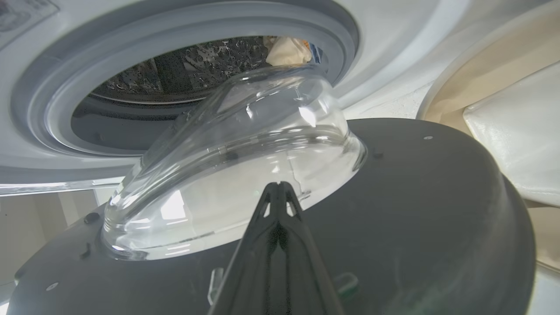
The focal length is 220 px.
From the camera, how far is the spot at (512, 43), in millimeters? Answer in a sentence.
It's roughly 192 millimetres from the lens.
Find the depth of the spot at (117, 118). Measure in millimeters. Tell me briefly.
Estimated at 286 millimetres.
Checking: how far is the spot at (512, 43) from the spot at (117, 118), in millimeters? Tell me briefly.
Around 451 millimetres, point to point.
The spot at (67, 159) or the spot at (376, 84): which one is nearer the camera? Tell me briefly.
Going with the spot at (67, 159).
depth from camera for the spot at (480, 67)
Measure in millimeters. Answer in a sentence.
The camera is 228 millimetres from the spot at (480, 67).
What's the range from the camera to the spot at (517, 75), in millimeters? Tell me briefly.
Maybe 229 millimetres.
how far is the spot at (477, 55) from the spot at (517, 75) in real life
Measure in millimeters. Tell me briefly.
About 62 millimetres.
